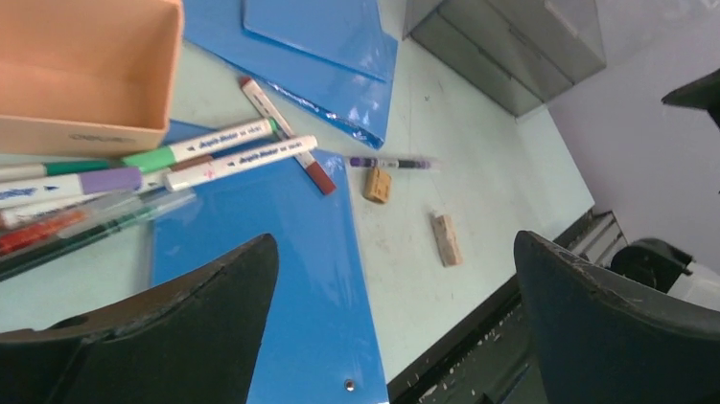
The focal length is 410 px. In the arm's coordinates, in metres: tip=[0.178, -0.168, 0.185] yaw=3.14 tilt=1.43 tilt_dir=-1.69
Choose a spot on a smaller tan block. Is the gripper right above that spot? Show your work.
Smaller tan block: pixel (377, 187)
Spot straight below the gripper: (220, 320)
Gap right in the image ≈ 0.119 m
Gap up in the image ≈ 0.139 m
Image right, in the arm's axes = (cos(yaw), sin(yaw)) = (cos(3.14), sin(3.14)) = (-1.000, 0.002)
Image up, in the arm's axes = (-sin(yaw), cos(yaw)) = (-0.002, -1.000)
Move = gap right × image right + gap up × image up = 0.119 × (-1.000, 0.002) + 0.139 × (-0.002, -1.000) = (-0.119, -0.139) m
New position = tip + move = (0.178, -0.168) + (-0.119, -0.139) = (0.059, -0.307) m
Distance to move = √((-0.119)² + (-0.139)²) = 0.183 m
Lined up (within 0.02 m)? 0.183 ≥ 0.02, so no
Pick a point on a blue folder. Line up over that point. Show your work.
Blue folder: pixel (318, 347)
Spot straight below the gripper: (220, 320)
Gap right in the image ≈ 0.069 m
Gap up in the image ≈ -0.012 m
Image right, in the arm's axes = (cos(yaw), sin(yaw)) = (cos(3.14), sin(3.14)) = (-1.000, 0.002)
Image up, in the arm's axes = (-sin(yaw), cos(yaw)) = (-0.002, -1.000)
Move = gap right × image right + gap up × image up = 0.069 × (-1.000, 0.002) + (-0.012) × (-0.002, -1.000) = (-0.069, 0.012) m
New position = tip + move = (0.178, -0.168) + (-0.069, 0.012) = (0.109, -0.156) m
Distance to move = √((-0.069)² + 0.012²) = 0.070 m
Lined up before the move (within 0.02 m)? 0.070 ≥ 0.02, so no
